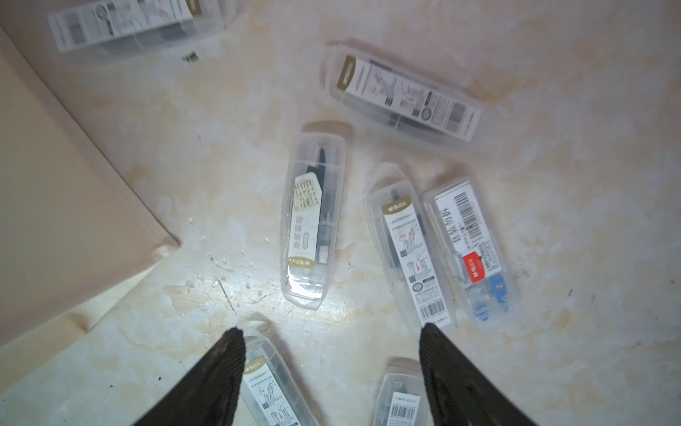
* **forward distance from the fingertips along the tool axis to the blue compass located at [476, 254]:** 0.104 meters
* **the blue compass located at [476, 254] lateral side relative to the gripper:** right
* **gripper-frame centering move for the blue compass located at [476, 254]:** right by 0.121 meters and down by 0.037 meters
